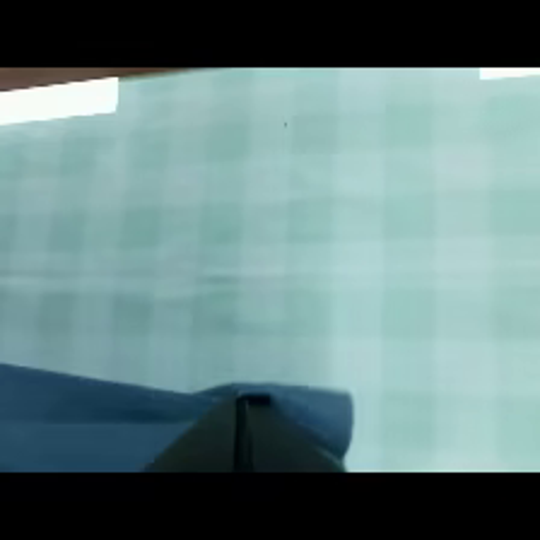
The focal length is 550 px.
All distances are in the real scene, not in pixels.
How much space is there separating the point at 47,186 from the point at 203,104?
0.18 m

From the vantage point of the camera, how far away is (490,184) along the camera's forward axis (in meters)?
0.43

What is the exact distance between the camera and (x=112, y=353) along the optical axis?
0.50 m

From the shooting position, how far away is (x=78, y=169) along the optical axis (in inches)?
21.80

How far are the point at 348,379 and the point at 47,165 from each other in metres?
0.37

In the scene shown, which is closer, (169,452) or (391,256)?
(169,452)

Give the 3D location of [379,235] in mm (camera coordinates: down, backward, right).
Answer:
(-53, -450, 118)

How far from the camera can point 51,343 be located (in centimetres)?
52.2

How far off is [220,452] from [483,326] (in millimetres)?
332

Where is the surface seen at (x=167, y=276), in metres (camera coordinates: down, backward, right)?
(-0.022, -0.502, -0.061)

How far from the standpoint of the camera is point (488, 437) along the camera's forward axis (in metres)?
0.39

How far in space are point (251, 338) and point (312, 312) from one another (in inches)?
2.18

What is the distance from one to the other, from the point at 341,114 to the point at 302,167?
57 mm

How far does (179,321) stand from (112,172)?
169 mm

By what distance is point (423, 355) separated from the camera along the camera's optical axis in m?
0.42

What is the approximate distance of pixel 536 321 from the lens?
403mm

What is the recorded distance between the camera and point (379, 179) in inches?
18.07

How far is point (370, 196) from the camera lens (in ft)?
1.50

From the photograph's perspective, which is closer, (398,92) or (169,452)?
(169,452)

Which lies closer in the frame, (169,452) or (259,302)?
(169,452)

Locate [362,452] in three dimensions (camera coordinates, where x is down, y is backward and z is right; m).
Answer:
(0.115, -0.418, 0.097)
